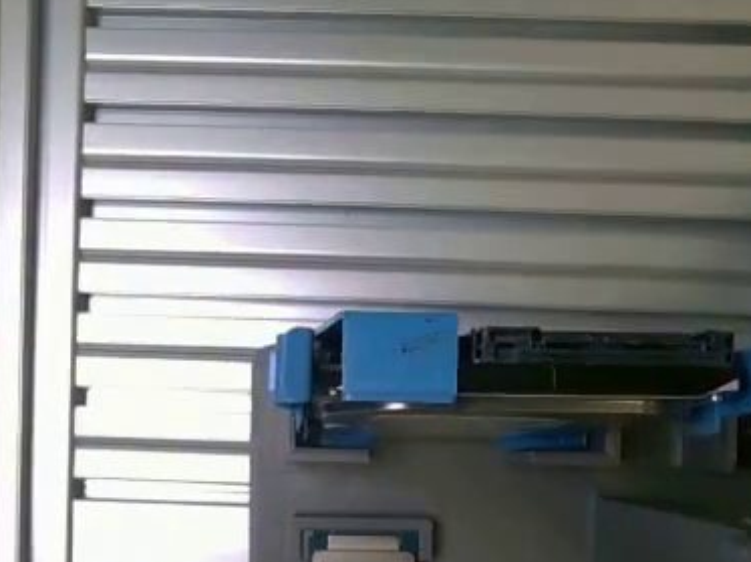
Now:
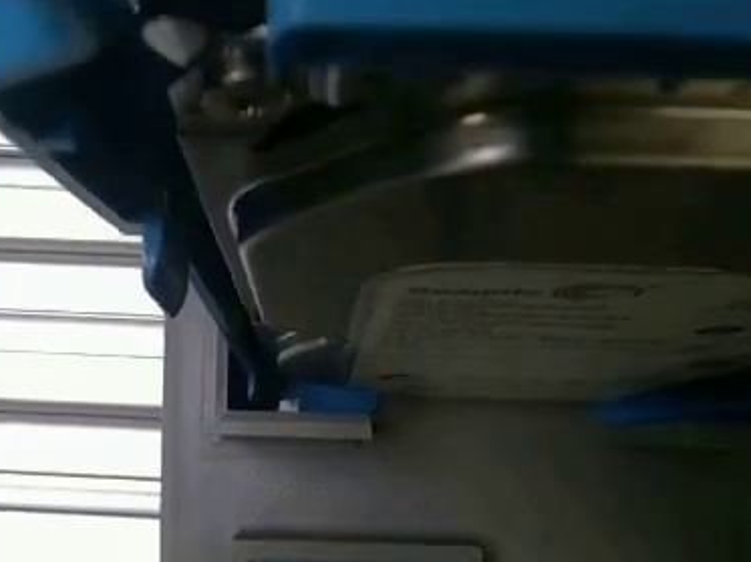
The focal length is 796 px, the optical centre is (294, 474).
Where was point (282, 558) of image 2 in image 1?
[320, 527]
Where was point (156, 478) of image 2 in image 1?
[246, 483]
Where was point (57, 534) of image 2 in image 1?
[188, 516]
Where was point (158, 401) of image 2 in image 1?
[247, 439]
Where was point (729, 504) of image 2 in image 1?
[575, 494]
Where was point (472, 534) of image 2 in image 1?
[427, 513]
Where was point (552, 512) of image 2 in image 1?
[474, 500]
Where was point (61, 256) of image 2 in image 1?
[189, 355]
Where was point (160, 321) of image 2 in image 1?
[247, 392]
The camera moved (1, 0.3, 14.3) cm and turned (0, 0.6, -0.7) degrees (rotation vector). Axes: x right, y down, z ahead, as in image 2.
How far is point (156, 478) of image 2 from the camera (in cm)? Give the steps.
Same point in image 1: (246, 483)
Lens distortion: small
Corrected for the turn = (246, 483) rotated by (0, -0.6, 0.7) degrees = (238, 482)
Disparity in x = 238 - 156 = 82 px
Pixels from centre = 238 - 294 = -56 px
Depth = (focal length * move right - pixels from centre * move ahead) / disparity = (796 * 1 - (-56) * 14.3) / 82 = (796 - (-800.8)) / 82 = 1596.8 / 82 = 19.5 cm
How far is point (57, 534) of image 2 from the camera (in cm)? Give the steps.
Same point in image 1: (188, 516)
Lens distortion: small
Corrected for the turn = (188, 516) rotated by (0, -0.6, 0.7) degrees = (179, 515)
Disparity in x = 179 - 57 = 122 px
Pixels from centre = 179 - 294 = -115 px
Depth = (focal length * move right - pixels from centre * move ahead) / disparity = (796 * 1 - (-115) * 14.3) / 122 = (796 - (-1644.5)) / 122 = 2440.5 / 122 = 20.0 cm
